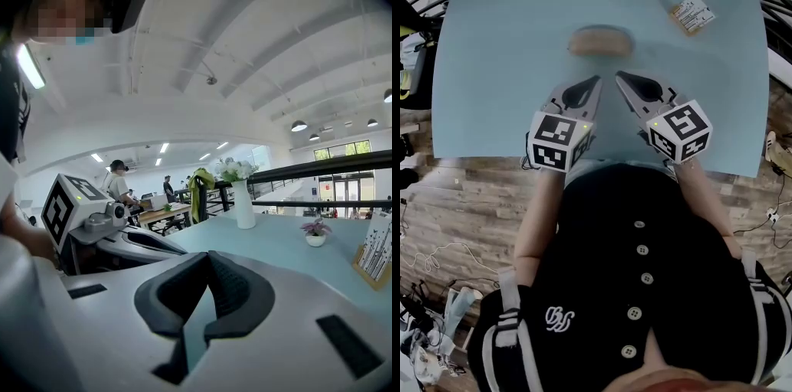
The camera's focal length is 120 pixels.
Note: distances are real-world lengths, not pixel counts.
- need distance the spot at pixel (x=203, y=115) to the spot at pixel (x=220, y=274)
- Straight line: 3.3 meters.
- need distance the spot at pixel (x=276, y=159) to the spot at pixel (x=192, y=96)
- Straight line: 3.9 meters.
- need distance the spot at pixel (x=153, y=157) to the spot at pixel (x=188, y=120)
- Straight line: 2.6 meters.
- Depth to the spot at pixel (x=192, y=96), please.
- I'd estimate 2.5 meters.
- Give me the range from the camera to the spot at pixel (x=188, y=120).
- The depth is 2.4 meters.
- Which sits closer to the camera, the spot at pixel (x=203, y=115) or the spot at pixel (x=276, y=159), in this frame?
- The spot at pixel (x=203, y=115).
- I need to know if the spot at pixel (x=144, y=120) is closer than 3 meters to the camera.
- Yes.
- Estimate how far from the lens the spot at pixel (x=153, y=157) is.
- About 4.5 meters.
